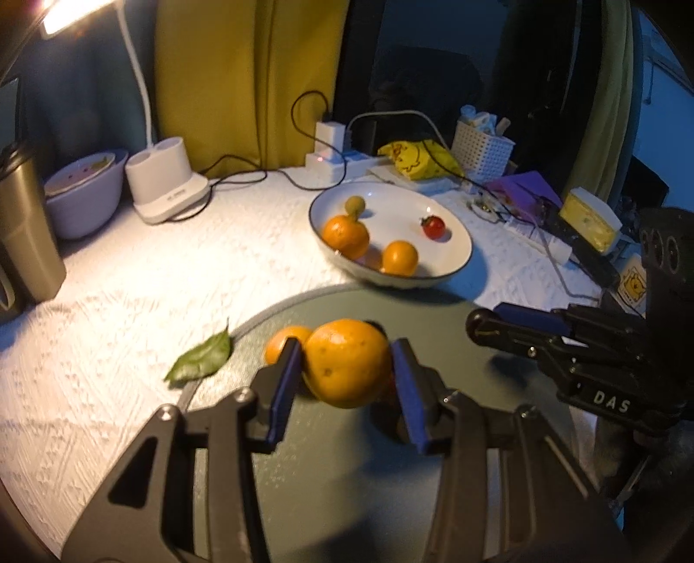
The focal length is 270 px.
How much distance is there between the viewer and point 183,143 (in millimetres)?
278

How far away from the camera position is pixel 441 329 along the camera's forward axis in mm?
209

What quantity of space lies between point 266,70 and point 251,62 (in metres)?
0.04

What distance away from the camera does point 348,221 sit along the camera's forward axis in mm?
230

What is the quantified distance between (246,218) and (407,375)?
264 millimetres

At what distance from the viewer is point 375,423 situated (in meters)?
0.15

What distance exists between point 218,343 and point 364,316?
113 mm

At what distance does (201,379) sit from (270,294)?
3.62 inches

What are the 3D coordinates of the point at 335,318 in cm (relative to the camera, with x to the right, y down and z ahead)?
(-0.7, 3.0, 20.5)

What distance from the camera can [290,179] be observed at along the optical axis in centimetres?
37.5

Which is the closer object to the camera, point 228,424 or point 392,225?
point 228,424

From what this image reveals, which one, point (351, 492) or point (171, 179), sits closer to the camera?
point (351, 492)

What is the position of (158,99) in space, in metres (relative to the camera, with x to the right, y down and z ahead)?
(-0.254, -0.245, 0.228)

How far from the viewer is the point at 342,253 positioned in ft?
0.75

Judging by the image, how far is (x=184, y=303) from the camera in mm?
192

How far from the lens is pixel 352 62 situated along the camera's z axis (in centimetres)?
35.4

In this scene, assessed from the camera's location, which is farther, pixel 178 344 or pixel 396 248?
pixel 396 248

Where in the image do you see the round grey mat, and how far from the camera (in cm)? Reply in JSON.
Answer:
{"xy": [347, 483], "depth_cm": 11.9}
